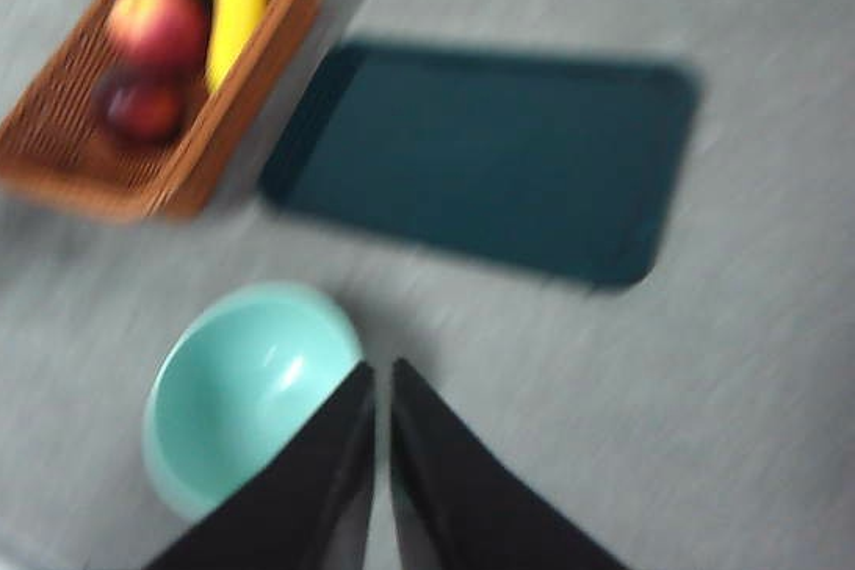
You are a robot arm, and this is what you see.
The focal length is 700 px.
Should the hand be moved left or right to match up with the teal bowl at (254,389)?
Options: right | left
left
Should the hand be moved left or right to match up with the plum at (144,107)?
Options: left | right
left
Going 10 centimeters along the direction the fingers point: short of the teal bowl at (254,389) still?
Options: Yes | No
Yes
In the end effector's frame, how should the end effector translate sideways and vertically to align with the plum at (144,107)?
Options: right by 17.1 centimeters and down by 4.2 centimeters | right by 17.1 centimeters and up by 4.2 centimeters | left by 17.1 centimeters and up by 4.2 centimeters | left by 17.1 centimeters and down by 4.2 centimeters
left by 17.1 centimeters and down by 4.2 centimeters
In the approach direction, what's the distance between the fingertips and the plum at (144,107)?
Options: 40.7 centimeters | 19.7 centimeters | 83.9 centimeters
40.7 centimeters
